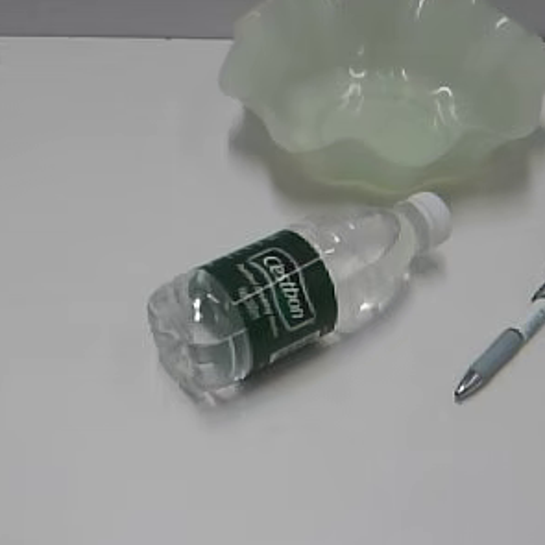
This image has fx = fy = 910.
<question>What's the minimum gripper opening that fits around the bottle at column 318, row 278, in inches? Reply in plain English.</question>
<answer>The bottle at column 318, row 278 is roughly 2.2 in across.</answer>
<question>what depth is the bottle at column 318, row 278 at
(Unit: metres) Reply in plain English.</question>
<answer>The bottle at column 318, row 278 sits 0.443 m from the camera.</answer>
